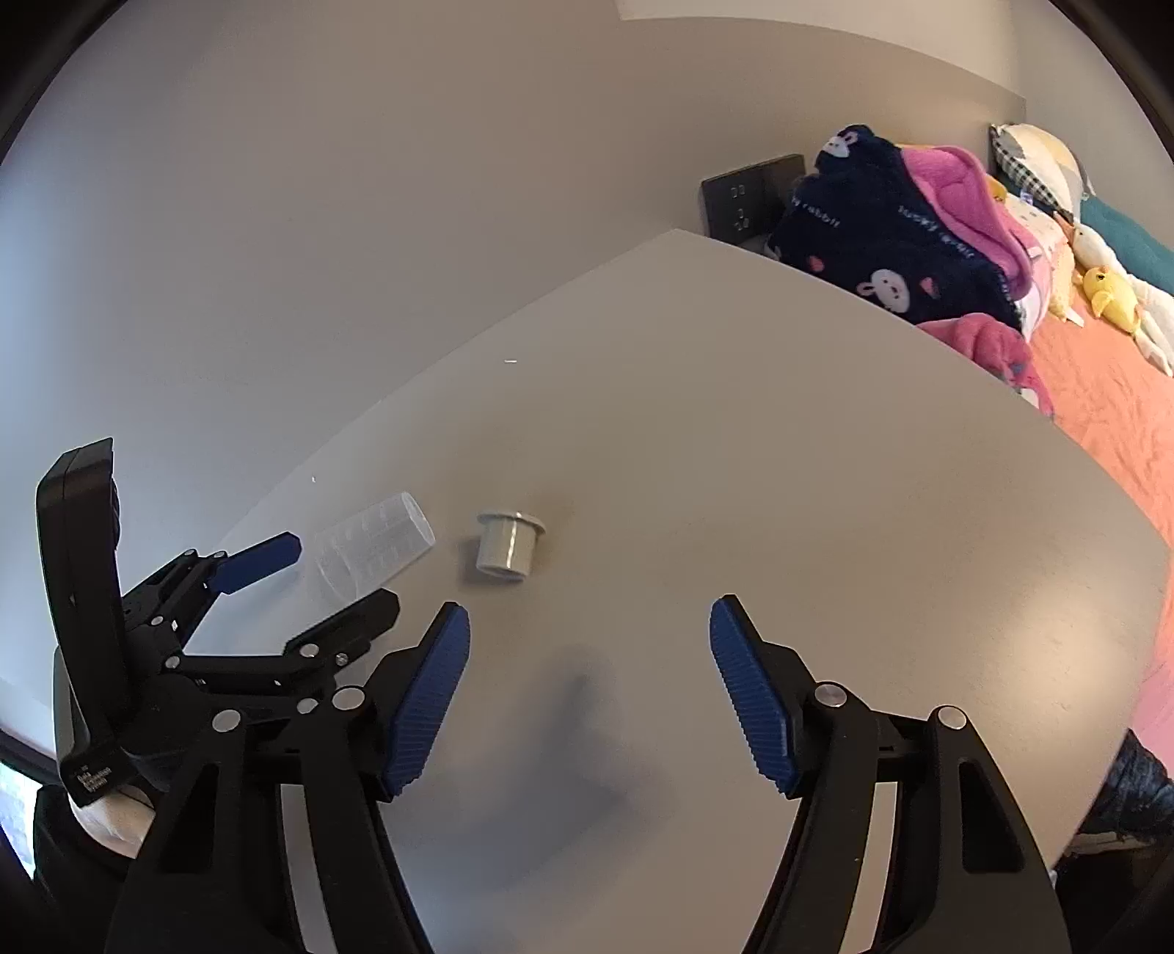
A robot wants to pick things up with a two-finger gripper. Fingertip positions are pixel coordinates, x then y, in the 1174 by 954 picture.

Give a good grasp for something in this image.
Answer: [[470, 591], [558, 511]]

